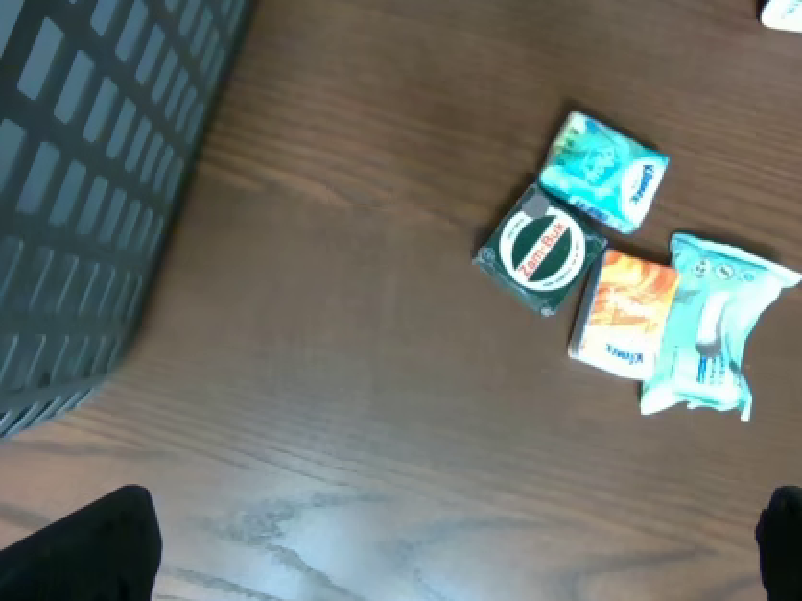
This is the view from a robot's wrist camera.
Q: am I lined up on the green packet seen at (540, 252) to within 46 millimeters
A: No.
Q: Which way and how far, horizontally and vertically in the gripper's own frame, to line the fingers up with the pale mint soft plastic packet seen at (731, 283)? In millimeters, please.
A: In the gripper's frame, pointing the fingers straight at the pale mint soft plastic packet seen at (731, 283) calls for a shift of 179 millimeters to the right and 92 millimeters down.
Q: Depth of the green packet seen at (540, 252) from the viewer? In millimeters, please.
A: The green packet seen at (540, 252) sits about 403 millimeters away.
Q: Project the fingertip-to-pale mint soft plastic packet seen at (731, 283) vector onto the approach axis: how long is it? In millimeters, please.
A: Estimated 295 millimeters.
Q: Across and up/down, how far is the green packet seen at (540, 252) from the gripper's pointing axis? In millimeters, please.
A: In the tool frame, pointing the fingers straight at the green packet seen at (540, 252) calls for a shift of 56 millimeters to the right and 75 millimeters down.
